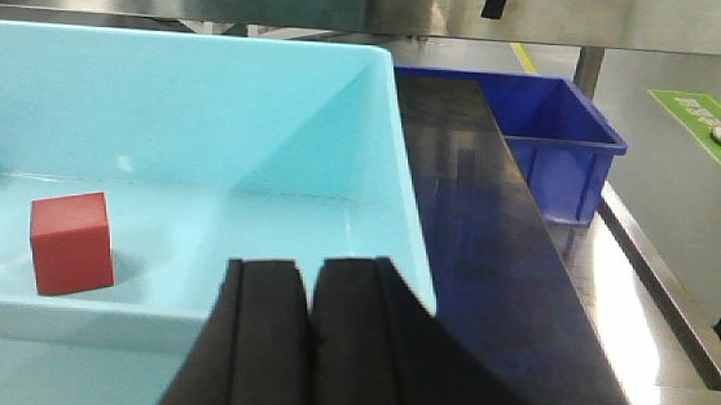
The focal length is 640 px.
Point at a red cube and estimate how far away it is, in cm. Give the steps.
Position in the image: (69, 225)
Endpoints: (64, 197), (77, 291)
Span in the image = sqrt((77 - 64)**2 + (291 - 197)**2) = 95 px
Physical span ~ 4.5 cm
Depth = focal length * physical span / span in the image = 640 * 4.5 / 95 = 30.3 cm
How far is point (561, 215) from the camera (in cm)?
112.7
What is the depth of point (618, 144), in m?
1.097
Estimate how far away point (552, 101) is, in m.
1.323
